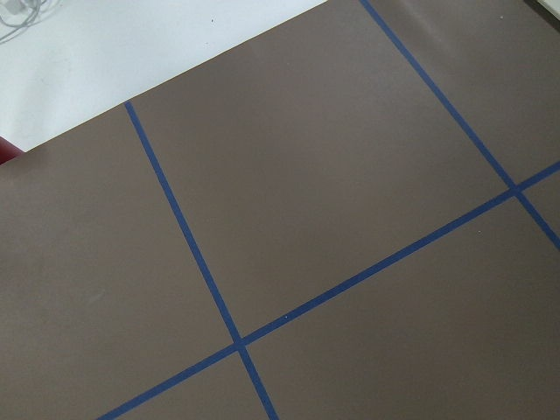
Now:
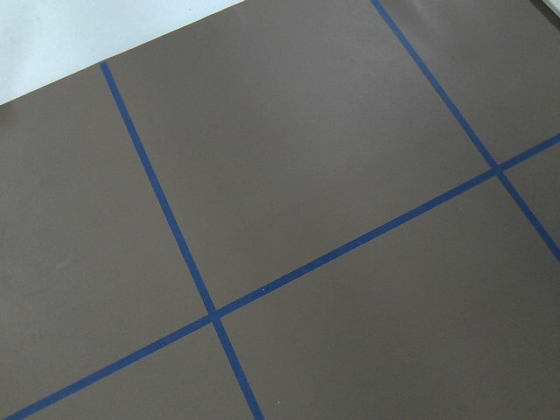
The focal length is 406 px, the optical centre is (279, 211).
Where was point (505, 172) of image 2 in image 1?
[524, 192]
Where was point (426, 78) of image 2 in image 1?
[439, 101]
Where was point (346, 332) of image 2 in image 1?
[369, 357]
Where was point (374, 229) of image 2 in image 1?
[394, 254]
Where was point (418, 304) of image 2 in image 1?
[441, 328]
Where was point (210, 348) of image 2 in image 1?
[237, 376]
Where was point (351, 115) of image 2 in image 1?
[366, 141]
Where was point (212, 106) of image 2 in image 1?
[231, 139]
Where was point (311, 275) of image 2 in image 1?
[333, 301]
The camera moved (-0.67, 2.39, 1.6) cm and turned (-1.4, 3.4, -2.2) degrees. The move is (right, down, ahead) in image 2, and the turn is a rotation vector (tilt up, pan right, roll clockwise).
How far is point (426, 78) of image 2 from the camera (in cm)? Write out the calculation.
In image 1: (439, 101)
Lens distortion: small
With the camera's turn undone = (439, 101) rotated by (1.4, -3.4, 2.2) degrees = (417, 98)
Disparity in y = 98 - 78 = 20 px
Pixels from centre = 98 - 211 = -113 px
Depth = (focal length * move down - pixels from centre * move ahead) / disparity = (406 * 2.39 - (-113) * 1.6) / 20 = (970.34 - (-180.8)) / 20 = 1151.14 / 20 = 57.6 cm
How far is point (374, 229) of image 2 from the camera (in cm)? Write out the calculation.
In image 1: (394, 254)
Lens distortion: small
With the camera's turn undone = (394, 254) rotated by (1.4, -3.4, 2.2) degrees = (367, 247)
Disparity in y = 247 - 229 = 18 px
Pixels from centre = 247 - 211 = 36 px
Depth = (focal length * move down - pixels from centre * move ahead) / disparity = (406 * 2.39 - 36 * 1.6) / 18 = (970.34 - 57.6) / 18 = 912.74 / 18 = 50.7 cm
